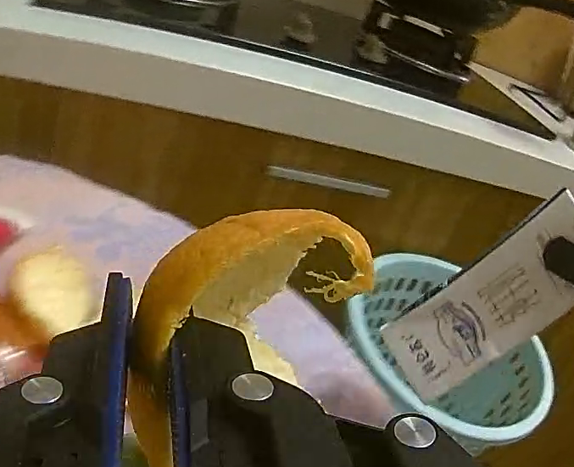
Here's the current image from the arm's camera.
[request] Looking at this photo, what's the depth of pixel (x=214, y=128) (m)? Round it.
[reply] 0.51 metres
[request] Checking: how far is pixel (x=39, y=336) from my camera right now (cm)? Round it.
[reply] 23 centimetres
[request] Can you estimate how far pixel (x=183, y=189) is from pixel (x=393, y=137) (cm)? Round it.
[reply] 23 centimetres
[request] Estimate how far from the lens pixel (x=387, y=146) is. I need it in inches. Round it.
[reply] 22 inches
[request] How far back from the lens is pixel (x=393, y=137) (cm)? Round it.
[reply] 54 centimetres
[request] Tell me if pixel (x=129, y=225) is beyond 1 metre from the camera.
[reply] no
